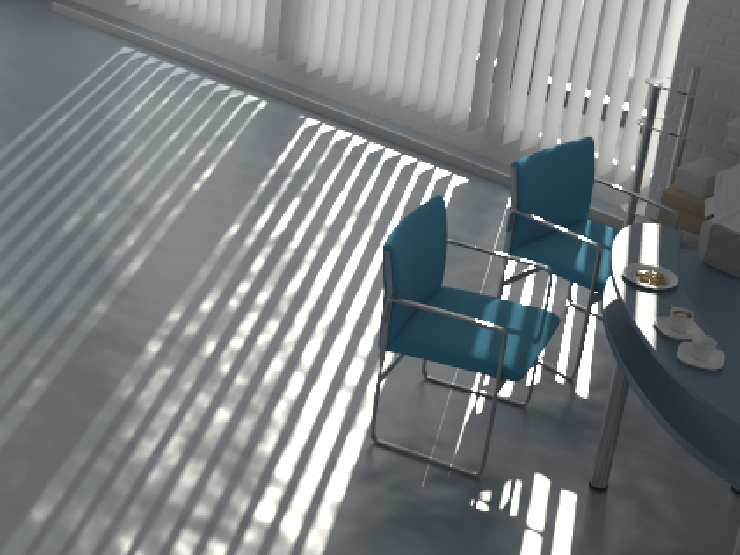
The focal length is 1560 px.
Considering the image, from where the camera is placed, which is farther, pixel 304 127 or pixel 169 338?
pixel 304 127

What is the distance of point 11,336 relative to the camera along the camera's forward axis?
18.0 feet

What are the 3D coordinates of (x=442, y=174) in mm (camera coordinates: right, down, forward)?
(339, -484, 7316)

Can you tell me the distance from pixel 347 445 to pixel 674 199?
76.6 inches

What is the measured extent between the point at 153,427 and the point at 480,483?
3.52 feet

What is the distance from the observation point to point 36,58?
8.10 m

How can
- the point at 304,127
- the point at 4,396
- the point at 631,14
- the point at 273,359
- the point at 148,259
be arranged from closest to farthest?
the point at 4,396
the point at 273,359
the point at 148,259
the point at 631,14
the point at 304,127

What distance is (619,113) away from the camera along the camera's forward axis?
276 inches

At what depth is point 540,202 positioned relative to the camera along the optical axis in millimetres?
5775

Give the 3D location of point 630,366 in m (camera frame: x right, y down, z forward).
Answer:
(0.70, 0.24, 4.22)

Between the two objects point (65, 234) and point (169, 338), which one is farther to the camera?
point (65, 234)

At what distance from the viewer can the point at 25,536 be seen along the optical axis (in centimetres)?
449

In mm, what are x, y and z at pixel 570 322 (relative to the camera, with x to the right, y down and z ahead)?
(783, 174, 6099)

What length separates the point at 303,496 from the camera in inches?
190

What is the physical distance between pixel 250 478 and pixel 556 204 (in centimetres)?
171

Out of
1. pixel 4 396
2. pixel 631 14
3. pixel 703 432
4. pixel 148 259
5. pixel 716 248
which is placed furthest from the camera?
pixel 631 14

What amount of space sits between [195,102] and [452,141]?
1.30 m

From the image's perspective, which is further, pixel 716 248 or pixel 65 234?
pixel 65 234

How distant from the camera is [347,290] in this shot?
612cm

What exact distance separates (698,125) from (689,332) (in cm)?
240

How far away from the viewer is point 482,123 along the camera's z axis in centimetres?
749

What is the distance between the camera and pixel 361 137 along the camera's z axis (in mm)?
7625

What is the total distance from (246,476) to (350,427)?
48cm
